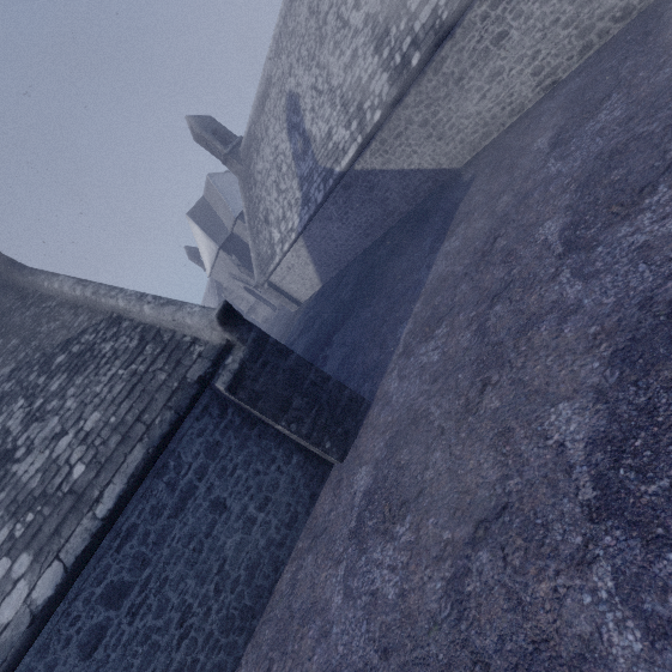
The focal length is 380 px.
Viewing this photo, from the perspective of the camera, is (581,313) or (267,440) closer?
(581,313)

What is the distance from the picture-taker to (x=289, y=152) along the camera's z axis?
18.0 m

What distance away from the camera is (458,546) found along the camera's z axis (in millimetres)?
3803

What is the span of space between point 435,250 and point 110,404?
7608 mm

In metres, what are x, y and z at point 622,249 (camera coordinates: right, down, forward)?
(3.13, -0.95, 4.22)

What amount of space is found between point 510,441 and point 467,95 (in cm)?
973

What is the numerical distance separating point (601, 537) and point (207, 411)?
5.45 metres

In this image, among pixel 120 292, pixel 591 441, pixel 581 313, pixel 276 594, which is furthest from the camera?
pixel 120 292

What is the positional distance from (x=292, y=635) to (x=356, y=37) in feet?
49.5

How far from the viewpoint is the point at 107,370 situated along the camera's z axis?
7181mm

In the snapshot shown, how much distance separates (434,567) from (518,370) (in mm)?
2286

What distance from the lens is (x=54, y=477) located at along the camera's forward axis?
615 cm

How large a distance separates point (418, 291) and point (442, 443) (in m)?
4.48

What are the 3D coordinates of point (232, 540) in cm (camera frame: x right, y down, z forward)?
(-166, 327, 623)

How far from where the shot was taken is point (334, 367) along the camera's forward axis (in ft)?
35.1

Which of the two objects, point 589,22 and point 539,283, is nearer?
point 539,283

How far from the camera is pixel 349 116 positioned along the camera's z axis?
42.6 ft

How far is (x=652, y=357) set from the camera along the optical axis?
325cm

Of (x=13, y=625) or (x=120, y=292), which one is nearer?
(x=13, y=625)

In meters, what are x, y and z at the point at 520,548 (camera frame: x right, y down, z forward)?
(1.53, 1.75, 3.27)

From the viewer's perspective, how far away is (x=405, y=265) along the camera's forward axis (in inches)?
421

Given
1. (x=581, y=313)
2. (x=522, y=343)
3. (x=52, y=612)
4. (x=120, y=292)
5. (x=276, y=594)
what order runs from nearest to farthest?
(x=581, y=313) → (x=522, y=343) → (x=52, y=612) → (x=276, y=594) → (x=120, y=292)

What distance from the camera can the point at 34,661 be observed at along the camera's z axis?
5020 mm
